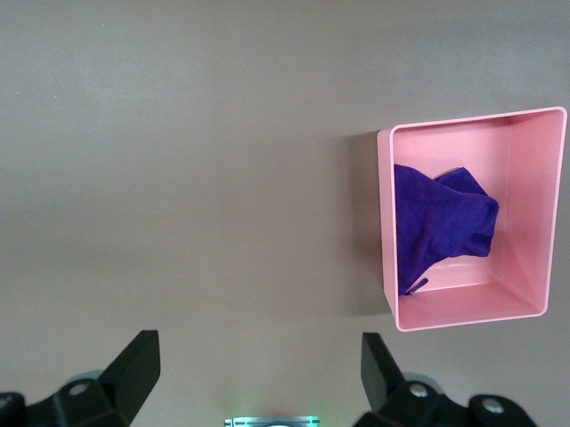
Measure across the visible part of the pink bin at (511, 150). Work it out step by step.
Physical size: about 33.1 cm
Opposite edges: (471, 117), (480, 321)
Apparent size = sqrt((480 - 471)^2 + (321 - 117)^2) = 204 px
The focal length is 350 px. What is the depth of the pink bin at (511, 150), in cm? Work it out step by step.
Depth = focal length * physical size / apparent size = 350 * 33.1 / 204 = 56.8 cm
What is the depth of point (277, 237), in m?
0.606
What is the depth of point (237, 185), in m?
0.578
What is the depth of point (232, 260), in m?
0.615
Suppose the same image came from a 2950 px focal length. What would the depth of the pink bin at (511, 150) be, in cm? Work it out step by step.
Depth = focal length * physical size / apparent size = 2950 * 33.1 / 204 = 478.7 cm
